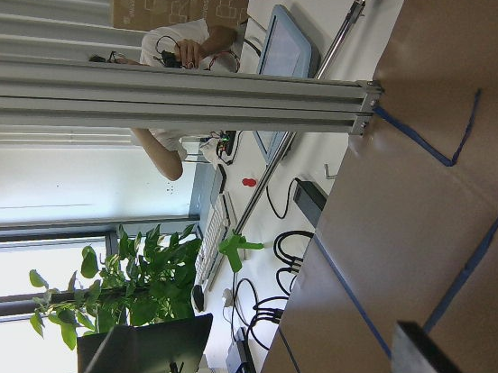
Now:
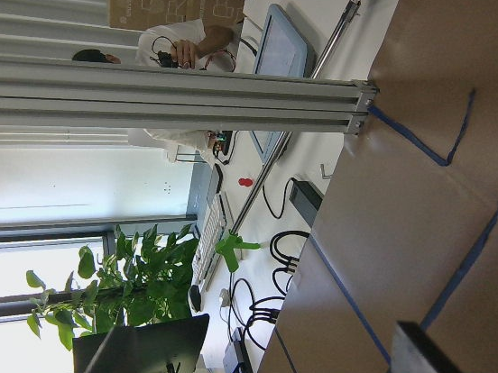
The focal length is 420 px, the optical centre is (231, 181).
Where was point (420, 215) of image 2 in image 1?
[425, 216]
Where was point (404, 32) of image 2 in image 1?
[409, 33]
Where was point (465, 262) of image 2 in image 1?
[470, 262]
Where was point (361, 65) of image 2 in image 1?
[365, 65]
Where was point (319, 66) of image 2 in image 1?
[324, 66]
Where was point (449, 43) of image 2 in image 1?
[455, 44]
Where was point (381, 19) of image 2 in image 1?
[385, 20]
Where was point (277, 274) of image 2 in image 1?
[280, 274]
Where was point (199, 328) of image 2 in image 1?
[202, 328]
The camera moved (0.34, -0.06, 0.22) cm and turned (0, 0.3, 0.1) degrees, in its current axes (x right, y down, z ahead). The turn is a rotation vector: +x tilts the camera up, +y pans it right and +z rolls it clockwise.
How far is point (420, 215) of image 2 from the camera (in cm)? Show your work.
Same point in image 1: (425, 216)
Lens distortion: small
Corrected for the turn = (425, 216) rotated by (0, -0.3, -0.1) degrees = (422, 216)
Disparity in x = 422 - 420 = 2 px, too small to triangulate
Estimated depth: about 46.4 cm
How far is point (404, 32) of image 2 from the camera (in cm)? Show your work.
Same point in image 1: (409, 33)
Lens distortion: small
Corrected for the turn = (409, 33) rotated by (0, -0.3, -0.1) degrees = (406, 33)
Disparity in x = 406 - 404 = 2 px, too small to triangulate
Estimated depth: about 47.8 cm
